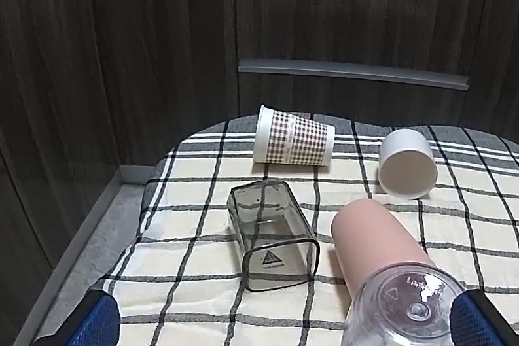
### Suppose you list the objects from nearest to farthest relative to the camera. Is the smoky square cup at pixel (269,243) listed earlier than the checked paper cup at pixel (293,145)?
yes

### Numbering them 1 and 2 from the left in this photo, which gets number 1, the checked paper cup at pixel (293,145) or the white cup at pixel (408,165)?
the checked paper cup

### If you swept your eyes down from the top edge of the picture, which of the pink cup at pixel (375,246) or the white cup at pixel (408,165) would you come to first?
the white cup

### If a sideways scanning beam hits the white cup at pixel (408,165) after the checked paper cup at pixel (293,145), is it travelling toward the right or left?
right

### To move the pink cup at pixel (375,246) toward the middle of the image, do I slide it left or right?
left

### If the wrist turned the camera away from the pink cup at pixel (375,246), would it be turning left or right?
left

